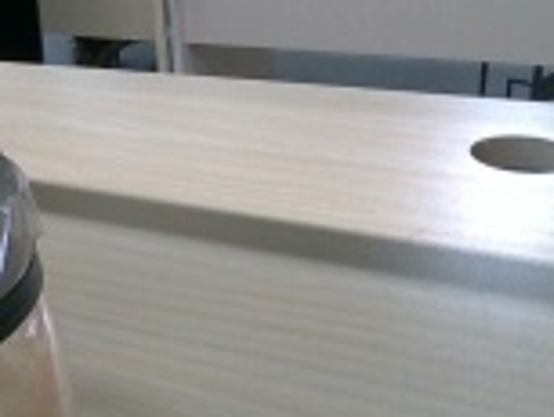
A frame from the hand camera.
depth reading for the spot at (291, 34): 1.80 m
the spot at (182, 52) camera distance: 1.86 m
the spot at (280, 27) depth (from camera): 1.80 m
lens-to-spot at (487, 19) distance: 1.66 m
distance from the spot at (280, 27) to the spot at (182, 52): 0.24 m
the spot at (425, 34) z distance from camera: 1.71 m
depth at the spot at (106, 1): 1.86 m
